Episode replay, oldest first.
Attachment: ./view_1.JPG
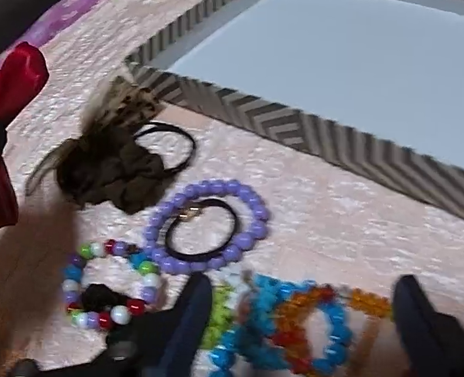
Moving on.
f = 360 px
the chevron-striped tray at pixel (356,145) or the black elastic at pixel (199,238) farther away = black elastic
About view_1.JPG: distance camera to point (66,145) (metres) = 0.238
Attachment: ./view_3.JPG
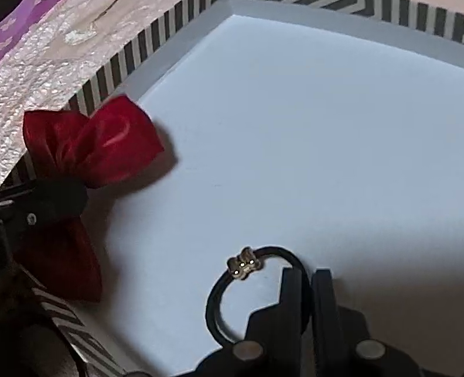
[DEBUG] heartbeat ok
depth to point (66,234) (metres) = 0.166
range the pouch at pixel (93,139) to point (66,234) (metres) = 0.050
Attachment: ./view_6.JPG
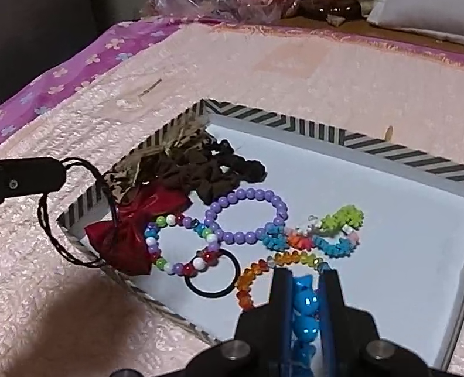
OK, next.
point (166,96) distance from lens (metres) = 0.535
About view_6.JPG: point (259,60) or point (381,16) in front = point (259,60)
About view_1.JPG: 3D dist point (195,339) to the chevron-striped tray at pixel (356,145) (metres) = 0.121
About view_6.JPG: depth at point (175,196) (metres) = 0.333
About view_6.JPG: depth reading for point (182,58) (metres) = 0.645
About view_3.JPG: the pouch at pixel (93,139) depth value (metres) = 0.176
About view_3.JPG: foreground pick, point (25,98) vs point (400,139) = point (400,139)
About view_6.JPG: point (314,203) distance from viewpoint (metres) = 0.311
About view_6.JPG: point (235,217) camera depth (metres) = 0.317
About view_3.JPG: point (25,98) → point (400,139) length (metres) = 0.347
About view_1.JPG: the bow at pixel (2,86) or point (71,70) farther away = point (71,70)
